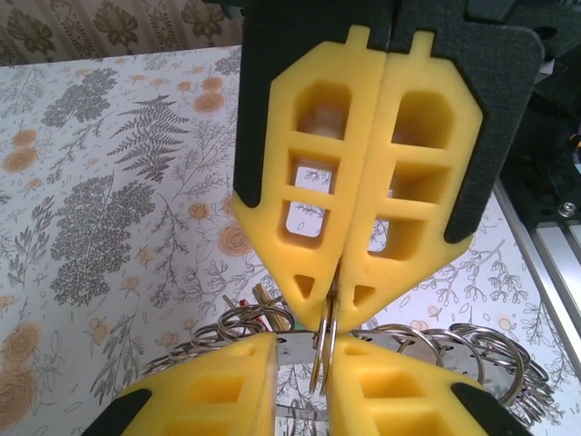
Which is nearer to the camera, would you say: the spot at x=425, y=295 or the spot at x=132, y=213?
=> spot at x=425, y=295
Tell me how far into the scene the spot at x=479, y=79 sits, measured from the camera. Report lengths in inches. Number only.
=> 2.5
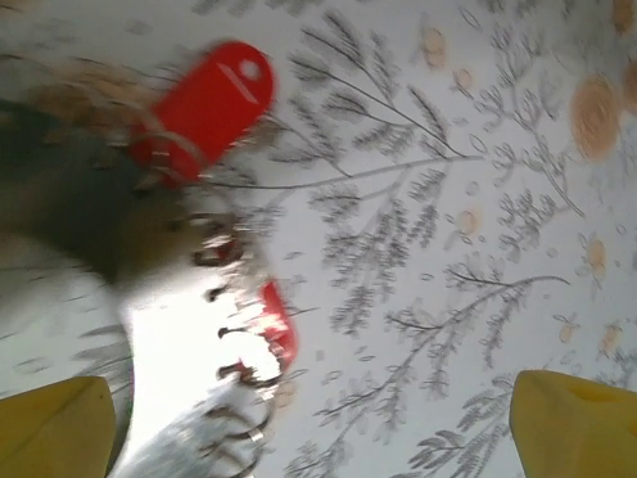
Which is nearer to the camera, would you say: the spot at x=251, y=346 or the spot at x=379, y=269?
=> spot at x=251, y=346
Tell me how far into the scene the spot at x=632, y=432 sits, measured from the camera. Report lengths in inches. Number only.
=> 2.9
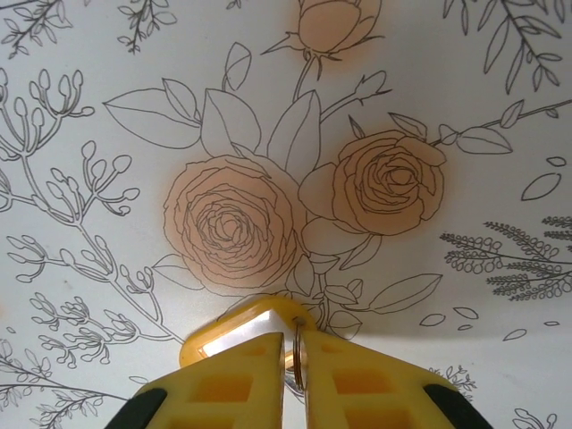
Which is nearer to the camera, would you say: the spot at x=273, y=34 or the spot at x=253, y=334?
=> spot at x=273, y=34
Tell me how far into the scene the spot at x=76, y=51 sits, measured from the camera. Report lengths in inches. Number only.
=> 3.3
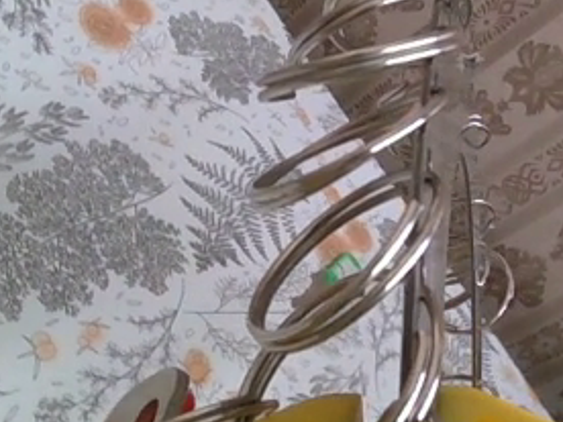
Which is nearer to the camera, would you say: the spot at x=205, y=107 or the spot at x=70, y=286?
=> spot at x=70, y=286
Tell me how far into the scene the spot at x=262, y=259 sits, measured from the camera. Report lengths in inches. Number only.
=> 22.2
